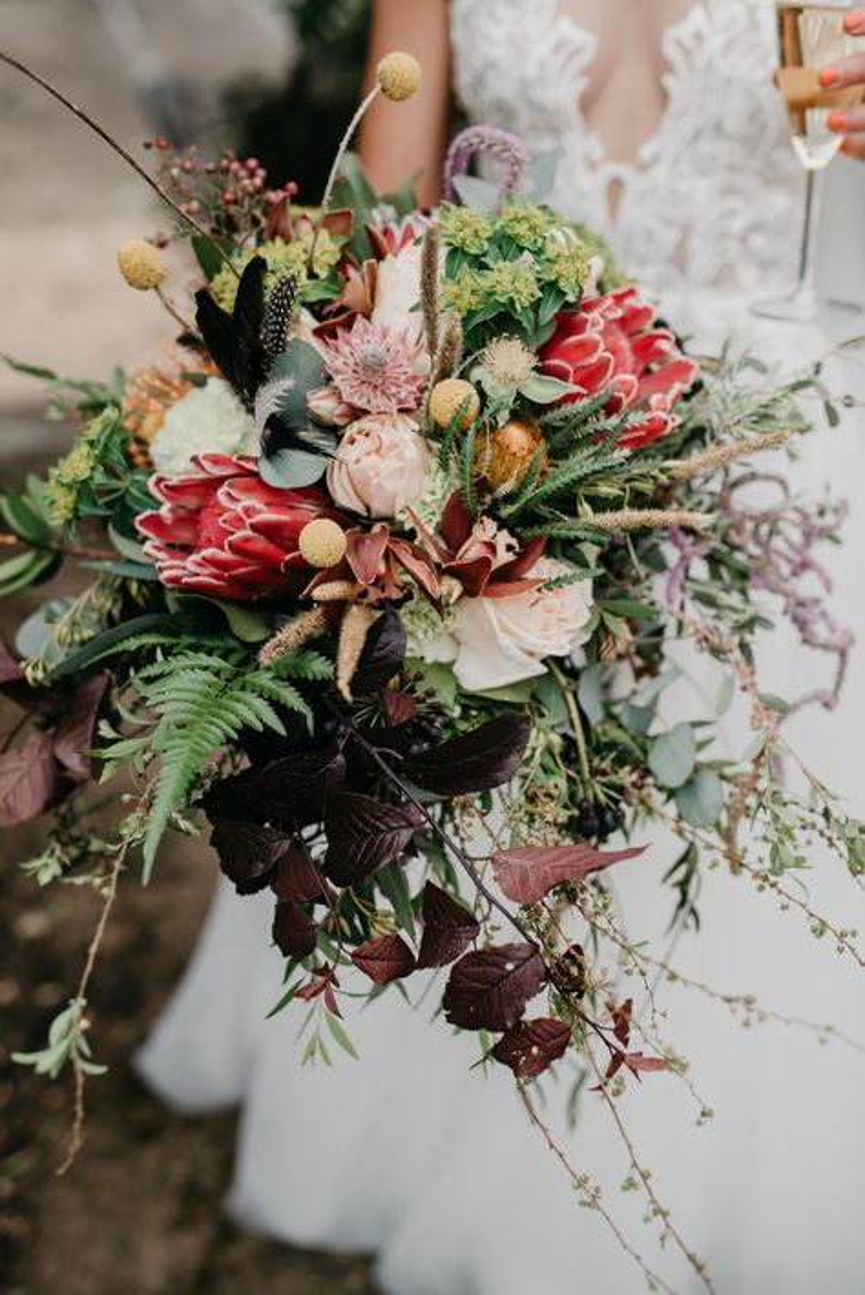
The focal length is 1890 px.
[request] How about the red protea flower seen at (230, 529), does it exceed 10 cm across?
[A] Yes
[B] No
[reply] [B]
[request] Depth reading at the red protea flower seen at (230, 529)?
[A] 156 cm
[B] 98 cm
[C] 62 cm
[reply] [B]
